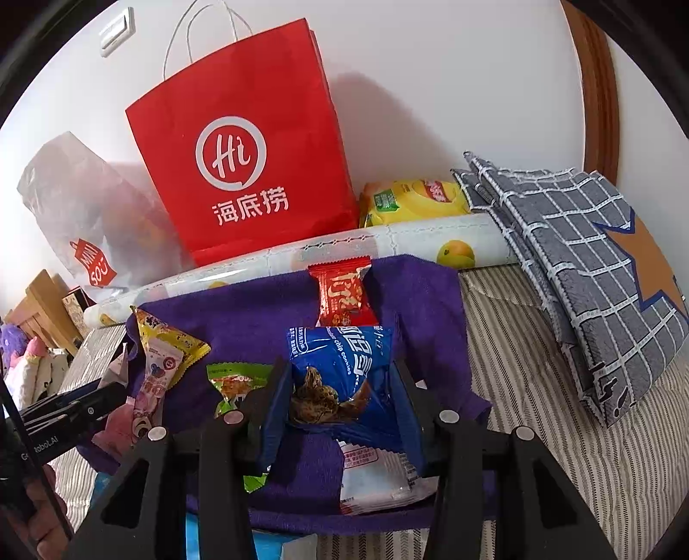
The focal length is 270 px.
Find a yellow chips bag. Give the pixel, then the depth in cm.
<409, 200>, 29.6 cm
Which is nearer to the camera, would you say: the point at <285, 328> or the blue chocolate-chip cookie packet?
the blue chocolate-chip cookie packet
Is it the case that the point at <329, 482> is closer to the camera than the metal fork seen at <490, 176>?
no metal fork visible
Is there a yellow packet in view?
yes
